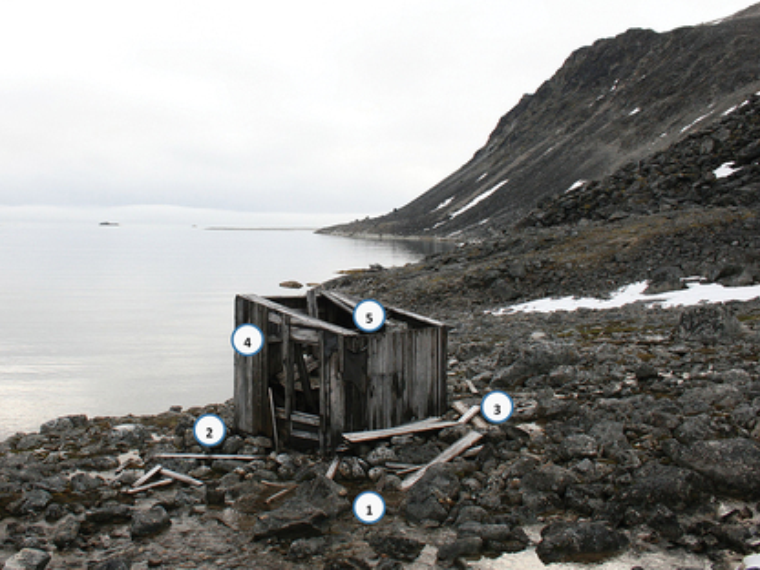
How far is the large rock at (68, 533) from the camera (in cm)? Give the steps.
Edges: (66, 515), (66, 546)
Real span ≈ 33.0 cm
Apparent span = 546 - 515 = 31 px
Focal length ≈ 630 px
Depth = focal length · real span / apparent span = 630 · 33.0 / 31 = 670.6 cm
